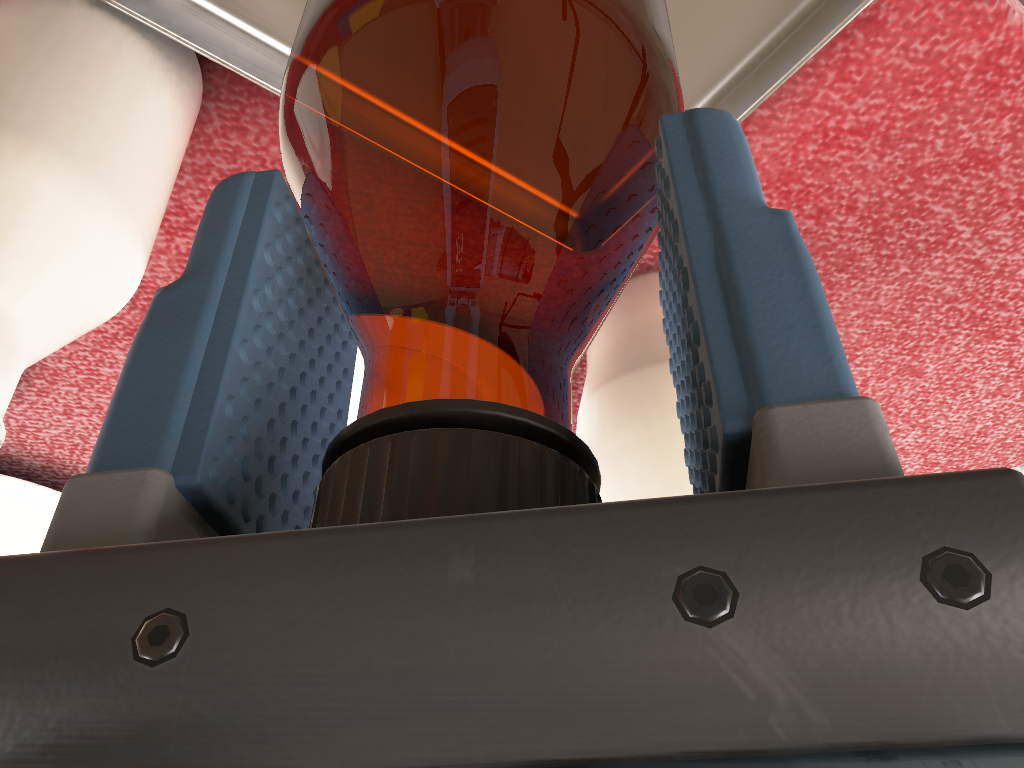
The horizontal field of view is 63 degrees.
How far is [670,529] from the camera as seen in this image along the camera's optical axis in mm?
66

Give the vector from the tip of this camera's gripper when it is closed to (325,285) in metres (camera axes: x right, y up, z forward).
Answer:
(-0.026, -0.007, 0.002)

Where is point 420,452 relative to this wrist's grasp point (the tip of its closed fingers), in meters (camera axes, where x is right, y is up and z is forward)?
(-0.005, -0.029, -0.048)

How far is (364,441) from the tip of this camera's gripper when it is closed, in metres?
0.052

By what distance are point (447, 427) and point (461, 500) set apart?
0.034 feet

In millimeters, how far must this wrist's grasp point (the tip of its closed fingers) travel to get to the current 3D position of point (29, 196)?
242

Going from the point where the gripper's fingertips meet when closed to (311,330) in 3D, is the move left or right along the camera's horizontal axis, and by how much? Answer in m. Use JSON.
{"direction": "left", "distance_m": 0.026}

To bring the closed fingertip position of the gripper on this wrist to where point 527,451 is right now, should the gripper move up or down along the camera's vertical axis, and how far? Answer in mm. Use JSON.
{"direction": "down", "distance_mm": 29}

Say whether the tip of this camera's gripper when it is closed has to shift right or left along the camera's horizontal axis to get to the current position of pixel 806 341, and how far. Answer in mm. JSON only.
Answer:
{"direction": "right", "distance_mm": 33}

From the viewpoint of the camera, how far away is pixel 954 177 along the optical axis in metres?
0.485

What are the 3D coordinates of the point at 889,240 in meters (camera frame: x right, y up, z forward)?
(0.236, 0.090, 0.523)

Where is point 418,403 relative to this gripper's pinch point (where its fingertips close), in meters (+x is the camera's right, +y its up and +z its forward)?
(-0.006, -0.024, -0.045)

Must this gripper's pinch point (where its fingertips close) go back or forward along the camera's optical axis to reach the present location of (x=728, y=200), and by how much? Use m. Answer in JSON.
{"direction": "back", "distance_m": 0.032}

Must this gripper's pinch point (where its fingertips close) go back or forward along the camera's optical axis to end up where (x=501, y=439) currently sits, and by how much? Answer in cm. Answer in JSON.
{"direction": "back", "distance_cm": 4.7}

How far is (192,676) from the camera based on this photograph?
0.065 metres

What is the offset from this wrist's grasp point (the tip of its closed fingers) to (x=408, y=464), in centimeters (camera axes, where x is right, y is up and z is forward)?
(-0.6, -3.0, -4.9)

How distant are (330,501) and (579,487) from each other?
0.025m

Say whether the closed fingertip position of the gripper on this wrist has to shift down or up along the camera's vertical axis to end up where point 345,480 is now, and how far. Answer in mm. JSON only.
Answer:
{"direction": "down", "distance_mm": 32}

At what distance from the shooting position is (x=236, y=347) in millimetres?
98
